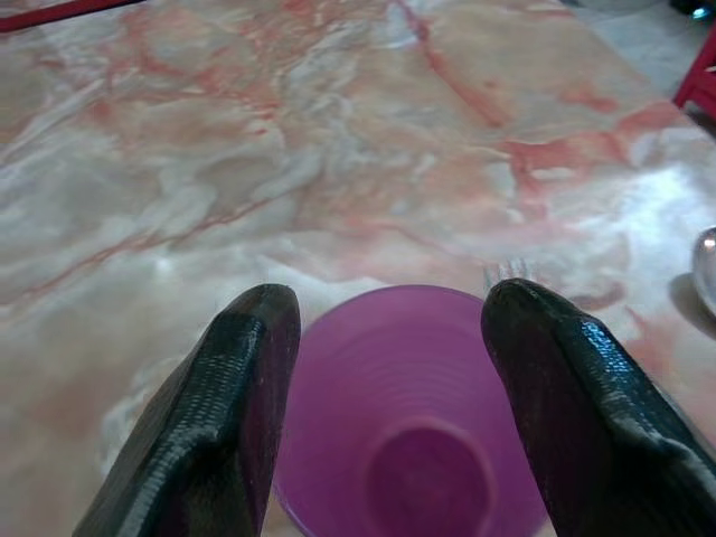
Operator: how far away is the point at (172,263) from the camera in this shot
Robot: It's roughly 290 mm from the lens.
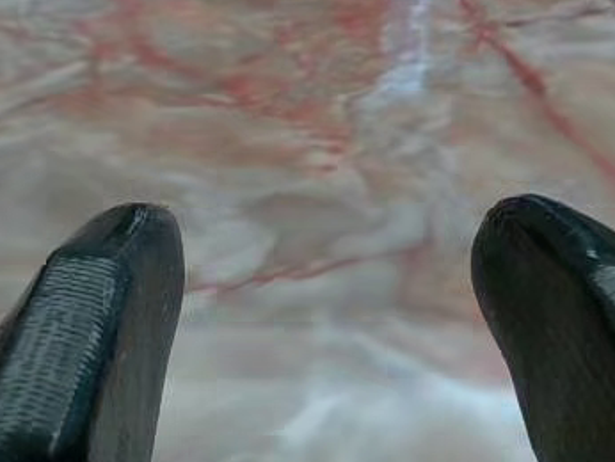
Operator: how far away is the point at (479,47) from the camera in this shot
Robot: It's roughly 606 mm from the lens.
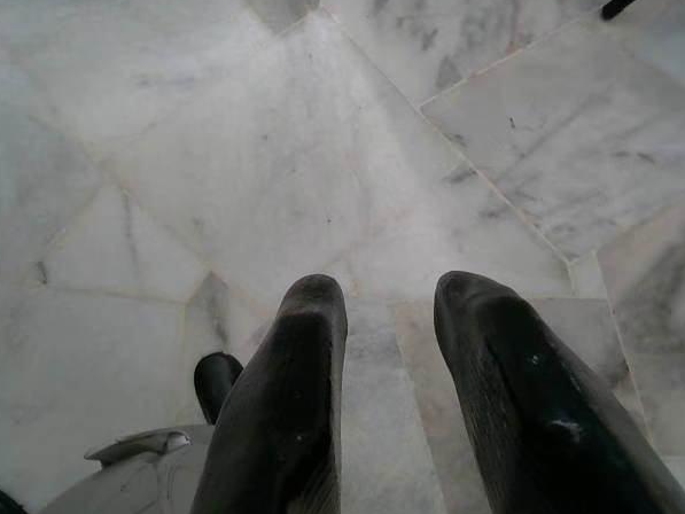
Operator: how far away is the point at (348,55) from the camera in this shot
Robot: It's roughly 714 mm from the lens.
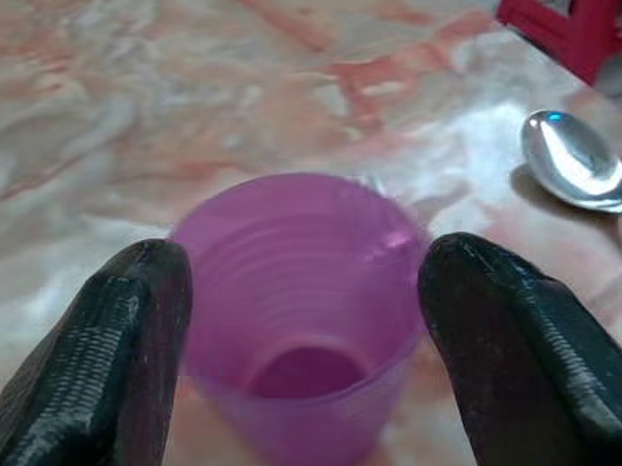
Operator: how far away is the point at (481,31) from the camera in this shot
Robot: It's roughly 375 mm from the lens.
